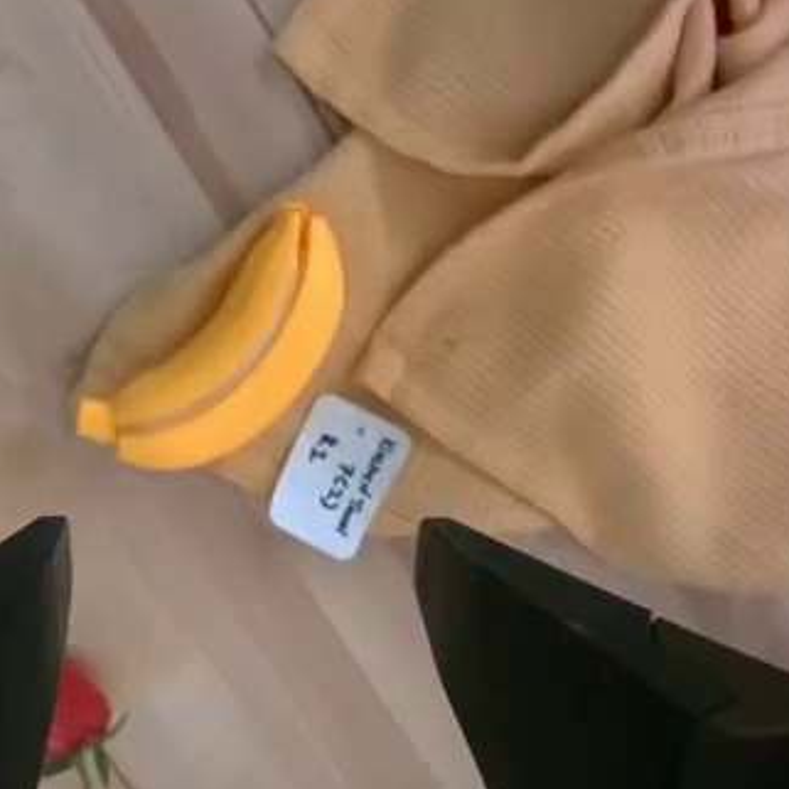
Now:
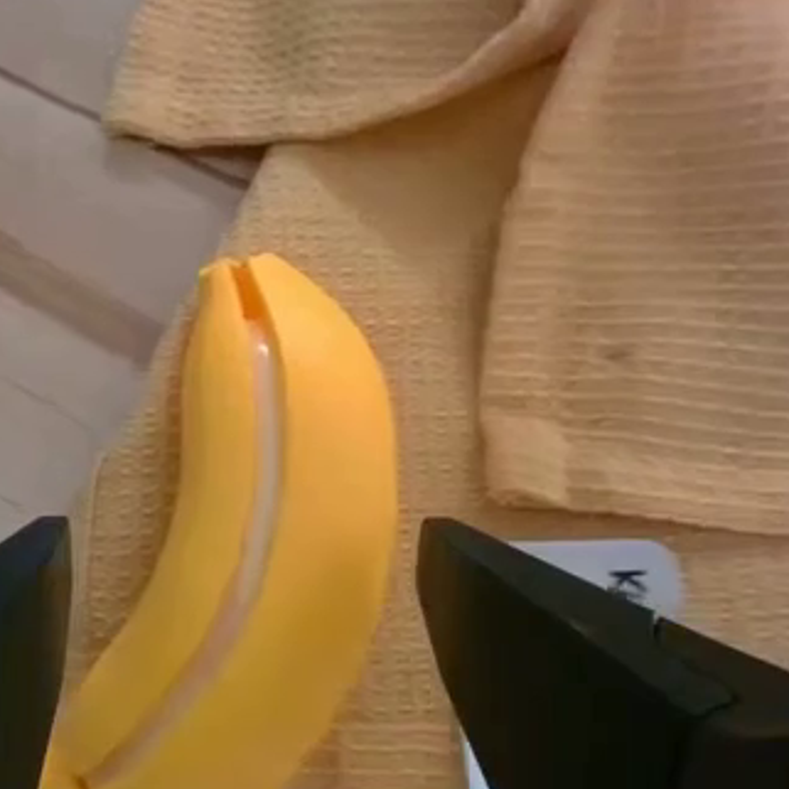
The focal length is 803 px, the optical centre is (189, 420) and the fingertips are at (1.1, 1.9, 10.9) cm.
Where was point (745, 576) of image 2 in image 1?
[435, 466]
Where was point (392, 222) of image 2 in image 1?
[393, 215]
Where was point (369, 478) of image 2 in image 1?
[310, 357]
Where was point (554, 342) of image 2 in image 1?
[428, 322]
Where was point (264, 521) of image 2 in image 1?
[258, 351]
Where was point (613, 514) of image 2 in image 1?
[400, 413]
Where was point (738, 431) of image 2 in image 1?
[473, 404]
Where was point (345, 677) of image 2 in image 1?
[252, 432]
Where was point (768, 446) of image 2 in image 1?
[480, 417]
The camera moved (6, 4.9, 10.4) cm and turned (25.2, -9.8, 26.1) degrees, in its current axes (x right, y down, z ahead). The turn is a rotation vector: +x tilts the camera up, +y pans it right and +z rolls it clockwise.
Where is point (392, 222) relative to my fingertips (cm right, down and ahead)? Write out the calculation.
Same point in image 1: (393, 215)
Lens distortion: small
With the camera's turn undone = (393, 215) rotated by (-25.2, 9.8, -26.1) degrees = (498, 459)
Disparity in y = 459 − 222 = 237 px
Pixels from centre = 459 − 420 = 39 px
Depth = (focal length × move down − pixels from centre × move ahead) / disparity = (803 × 4.9 − 39 × 10.4) / 237 = (3934.7 − 405.6) / 237 = 3529.1 / 237 = 14.9 cm
Right of the camera = (x − centre x) × depth / focal length = (392 − 189) × 14.9 / 803 = 3.8 cm
Down from the camera = (y − centre y) × depth / focal length = (222 − 420) × 14.9 / 803 = -3.7 cm
From the fingertips = (right, down, depth) − fingertips = (3.8, -3.7, 14.9) − (1.1, 1.9, 10.9) = (2.7, -5.6, 4.0) cm
Would closing now pinch that exact spot? no
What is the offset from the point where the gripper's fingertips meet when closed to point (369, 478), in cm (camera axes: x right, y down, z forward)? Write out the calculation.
Same point in image 1: (310, 357)
Lens distortion: small
With the camera's turn undone = (310, 357) rotated by (-25.2, 9.8, -26.1) degrees = (503, 629)
Disparity in y = 629 − 478 = 151 px
Pixels from centre = 629 − 420 = 209 px
Depth = (focal length × move down − pixels from centre × move ahead) / disparity = (803 × 4.9 − 209 × 10.4) / 151 = (3934.7 − 2173.6) / 151 = 1761.1 / 151 = 11.7 cm
Right of the camera = (x − centre x) × depth / focal length = (369 − 189) × 11.7 / 803 = 2.6 cm
Down from the camera = (y − centre y) × depth / focal length = (478 − 420) × 11.7 / 803 = 0.8 cm
From the fingertips = (right, down, depth) − fingertips = (2.6, 0.8, 11.7) − (1.1, 1.9, 10.9) = (1.5, -1.1, 0.8) cm
Would closing now pinch that exact spot? maybe
